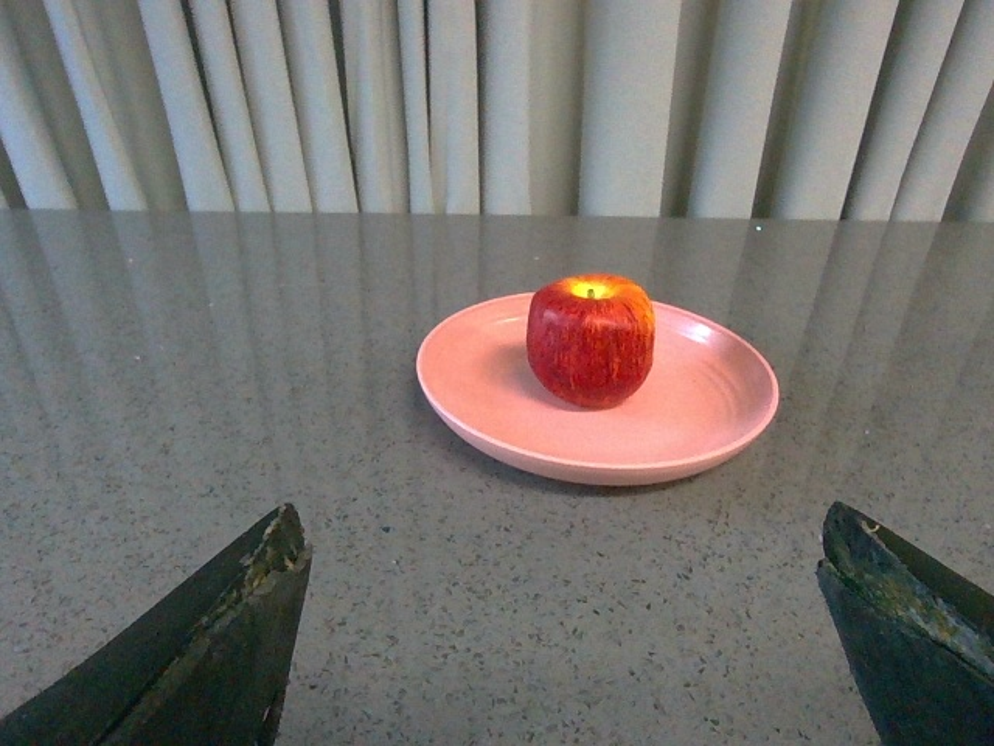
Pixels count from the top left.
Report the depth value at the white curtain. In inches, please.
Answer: 27.1 inches
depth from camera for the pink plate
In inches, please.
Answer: 14.0 inches
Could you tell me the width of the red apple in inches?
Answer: 2.6 inches
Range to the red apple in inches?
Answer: 12.2 inches
